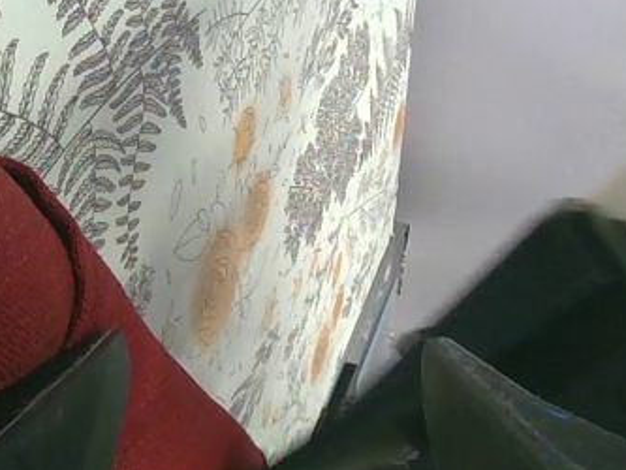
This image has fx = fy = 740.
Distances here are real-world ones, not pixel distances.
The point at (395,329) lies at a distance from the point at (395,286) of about 85 millimetres.
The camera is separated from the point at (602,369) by 173 millimetres.
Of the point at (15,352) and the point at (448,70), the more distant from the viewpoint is the point at (448,70).
